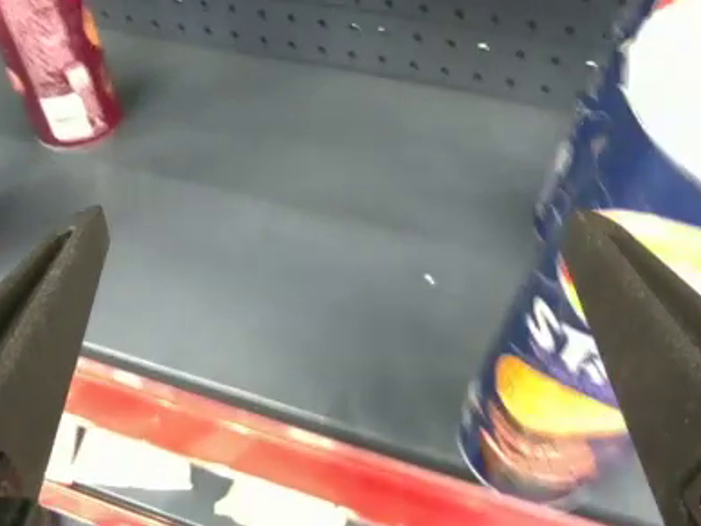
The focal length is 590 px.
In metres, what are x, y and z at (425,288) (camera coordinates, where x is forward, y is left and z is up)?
(0.347, -0.042, -0.015)

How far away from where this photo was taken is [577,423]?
8.03 inches

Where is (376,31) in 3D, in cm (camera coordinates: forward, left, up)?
(45.1, -1.9, 17.6)

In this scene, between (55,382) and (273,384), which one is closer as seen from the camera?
(55,382)

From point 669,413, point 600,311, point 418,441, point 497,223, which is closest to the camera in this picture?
point 669,413

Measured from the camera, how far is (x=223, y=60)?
0.480 m

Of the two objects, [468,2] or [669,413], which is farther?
[468,2]

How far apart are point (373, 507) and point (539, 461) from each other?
9.7cm

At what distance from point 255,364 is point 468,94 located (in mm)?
285

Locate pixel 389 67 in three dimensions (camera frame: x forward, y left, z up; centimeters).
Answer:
(47.1, -3.0, 15.4)

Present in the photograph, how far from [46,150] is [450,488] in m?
0.340

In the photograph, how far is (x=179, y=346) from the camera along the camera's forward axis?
0.309 metres

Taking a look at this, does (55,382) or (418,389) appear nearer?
(55,382)

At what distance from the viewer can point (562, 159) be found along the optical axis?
34.4 centimetres

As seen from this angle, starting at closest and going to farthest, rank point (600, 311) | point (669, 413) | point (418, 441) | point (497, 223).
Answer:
point (669, 413) < point (600, 311) < point (418, 441) < point (497, 223)

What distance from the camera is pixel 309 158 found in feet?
1.348

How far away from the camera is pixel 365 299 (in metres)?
0.339

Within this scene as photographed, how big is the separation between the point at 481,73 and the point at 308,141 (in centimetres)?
14.6

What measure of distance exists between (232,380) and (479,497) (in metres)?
0.129

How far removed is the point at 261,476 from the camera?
0.984 ft

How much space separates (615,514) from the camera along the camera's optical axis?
27.7cm

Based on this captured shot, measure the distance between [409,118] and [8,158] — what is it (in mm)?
291

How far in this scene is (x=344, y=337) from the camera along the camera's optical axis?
1.052 ft
